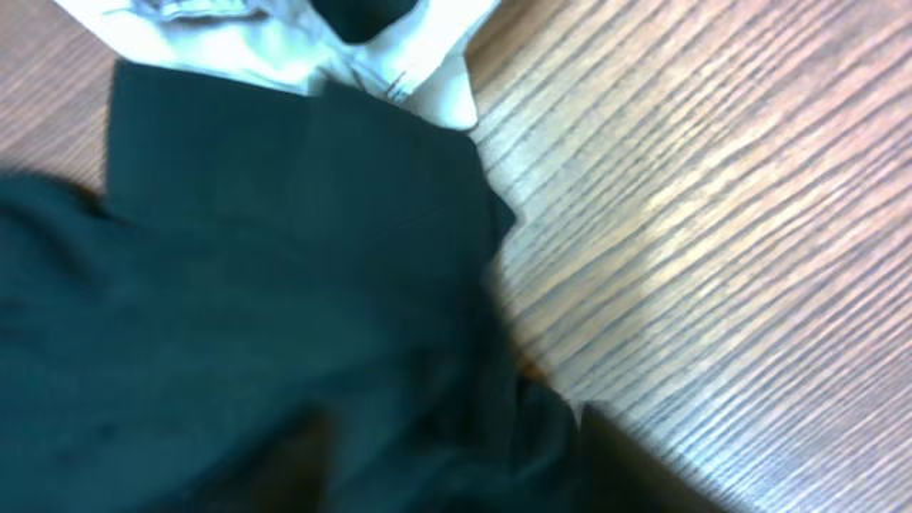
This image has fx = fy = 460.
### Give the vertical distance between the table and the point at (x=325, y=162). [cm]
2.6cm

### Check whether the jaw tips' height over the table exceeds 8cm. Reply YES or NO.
YES

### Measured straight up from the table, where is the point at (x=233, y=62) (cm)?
5.1cm

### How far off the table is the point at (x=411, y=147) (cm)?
2.1cm

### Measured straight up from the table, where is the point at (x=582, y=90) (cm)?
0.0cm

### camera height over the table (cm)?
20.5cm

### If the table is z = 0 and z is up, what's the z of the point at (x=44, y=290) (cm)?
1.5cm

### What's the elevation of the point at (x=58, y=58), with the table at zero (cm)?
0.0cm

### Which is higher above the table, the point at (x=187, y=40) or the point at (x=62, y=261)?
the point at (x=187, y=40)

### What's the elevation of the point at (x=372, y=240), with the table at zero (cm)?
1.7cm

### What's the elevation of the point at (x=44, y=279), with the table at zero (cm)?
1.5cm

